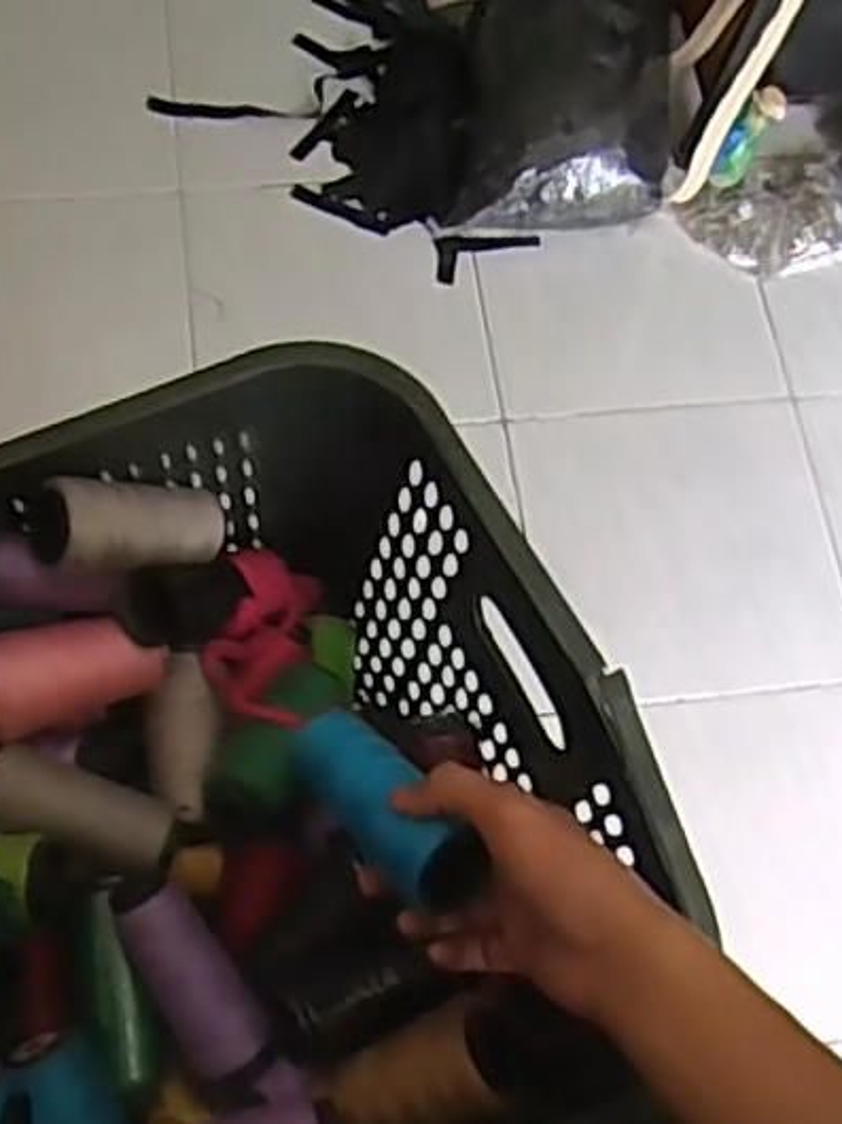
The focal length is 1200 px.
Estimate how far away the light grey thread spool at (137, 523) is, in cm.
67.6
